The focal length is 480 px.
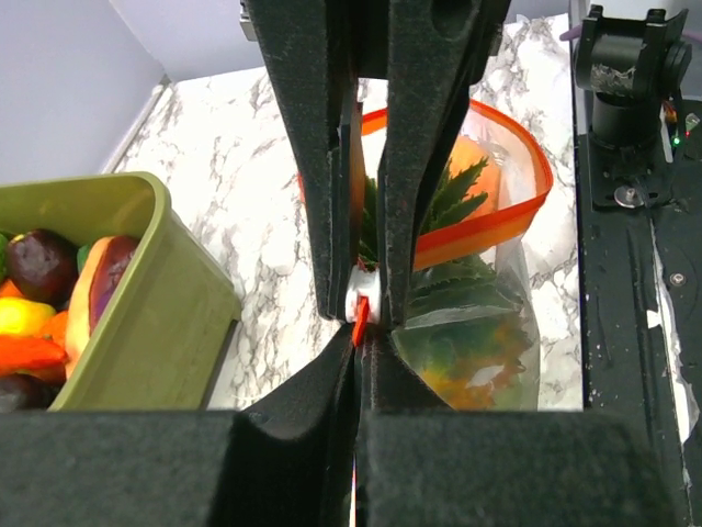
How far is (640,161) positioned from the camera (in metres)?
0.457

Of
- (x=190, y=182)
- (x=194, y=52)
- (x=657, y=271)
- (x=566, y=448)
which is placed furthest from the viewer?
(x=194, y=52)

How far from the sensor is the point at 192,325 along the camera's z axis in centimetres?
45.4

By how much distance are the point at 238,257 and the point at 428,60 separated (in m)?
0.525

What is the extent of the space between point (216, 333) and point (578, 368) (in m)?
0.345

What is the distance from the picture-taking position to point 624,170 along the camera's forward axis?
1.500 feet

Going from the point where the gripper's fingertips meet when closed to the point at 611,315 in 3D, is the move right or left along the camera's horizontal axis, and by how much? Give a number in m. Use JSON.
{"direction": "right", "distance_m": 0.222}

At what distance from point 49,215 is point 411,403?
23.27 inches

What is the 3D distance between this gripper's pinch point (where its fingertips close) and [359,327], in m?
0.024

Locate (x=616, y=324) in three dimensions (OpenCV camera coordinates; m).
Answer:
(0.227, 0.052, 0.388)

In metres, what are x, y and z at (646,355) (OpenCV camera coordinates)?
(0.240, 0.074, 0.366)

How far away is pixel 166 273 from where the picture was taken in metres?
0.419

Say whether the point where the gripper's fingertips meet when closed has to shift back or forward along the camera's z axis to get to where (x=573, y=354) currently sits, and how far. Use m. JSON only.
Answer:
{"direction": "forward", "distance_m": 0.240}

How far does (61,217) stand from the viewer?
555mm

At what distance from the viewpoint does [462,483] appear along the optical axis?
0.030 meters

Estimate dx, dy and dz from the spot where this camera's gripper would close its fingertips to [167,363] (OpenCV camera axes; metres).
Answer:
(-0.163, 0.067, 0.274)

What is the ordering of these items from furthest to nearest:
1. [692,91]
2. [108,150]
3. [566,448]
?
1. [108,150]
2. [692,91]
3. [566,448]

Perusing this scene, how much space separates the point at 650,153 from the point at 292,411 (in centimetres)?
51.2

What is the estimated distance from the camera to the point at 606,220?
444 millimetres

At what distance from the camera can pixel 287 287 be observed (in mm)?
539

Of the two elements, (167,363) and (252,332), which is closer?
(167,363)

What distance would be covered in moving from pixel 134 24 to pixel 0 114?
315mm

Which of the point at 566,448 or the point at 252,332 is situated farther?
the point at 252,332

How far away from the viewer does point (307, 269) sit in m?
0.544

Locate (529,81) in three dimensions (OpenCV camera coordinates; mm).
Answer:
(227, -231, 591)

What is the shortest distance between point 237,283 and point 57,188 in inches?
8.11

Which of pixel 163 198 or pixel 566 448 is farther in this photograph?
pixel 163 198
